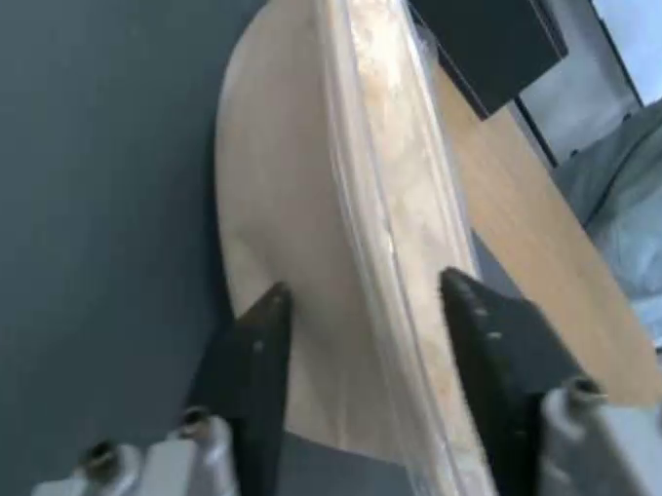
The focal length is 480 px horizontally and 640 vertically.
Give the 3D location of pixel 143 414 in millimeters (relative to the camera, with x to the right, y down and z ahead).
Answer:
(-56, 38, 141)

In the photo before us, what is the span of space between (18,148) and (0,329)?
0.141 feet

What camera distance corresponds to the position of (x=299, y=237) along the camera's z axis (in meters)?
0.133

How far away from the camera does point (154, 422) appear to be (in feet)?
0.467

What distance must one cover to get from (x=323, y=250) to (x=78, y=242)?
0.077 meters

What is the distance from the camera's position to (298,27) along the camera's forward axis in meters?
0.133

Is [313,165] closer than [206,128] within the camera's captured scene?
Yes

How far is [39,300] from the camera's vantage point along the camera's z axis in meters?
0.131

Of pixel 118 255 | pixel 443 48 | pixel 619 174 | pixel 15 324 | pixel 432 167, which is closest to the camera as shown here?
pixel 15 324

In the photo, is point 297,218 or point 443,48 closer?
point 297,218

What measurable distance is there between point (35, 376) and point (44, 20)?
9.3cm

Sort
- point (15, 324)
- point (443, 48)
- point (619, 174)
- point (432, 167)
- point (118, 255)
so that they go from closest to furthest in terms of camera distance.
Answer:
point (15, 324)
point (118, 255)
point (432, 167)
point (443, 48)
point (619, 174)

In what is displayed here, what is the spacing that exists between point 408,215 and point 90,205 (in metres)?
0.108

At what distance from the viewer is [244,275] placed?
15.1 cm

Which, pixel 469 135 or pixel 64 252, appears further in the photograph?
pixel 469 135

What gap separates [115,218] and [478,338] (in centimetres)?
11.7

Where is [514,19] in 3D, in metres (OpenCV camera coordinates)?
(0.164, -0.153, 0.431)

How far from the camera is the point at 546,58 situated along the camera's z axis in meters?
0.459

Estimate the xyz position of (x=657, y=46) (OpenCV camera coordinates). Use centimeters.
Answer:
(166.1, -76.8, 245.3)

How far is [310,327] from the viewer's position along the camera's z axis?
0.445 ft

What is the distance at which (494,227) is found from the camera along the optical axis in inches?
16.88

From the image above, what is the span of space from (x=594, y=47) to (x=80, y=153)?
3034 mm

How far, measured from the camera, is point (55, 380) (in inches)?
4.98
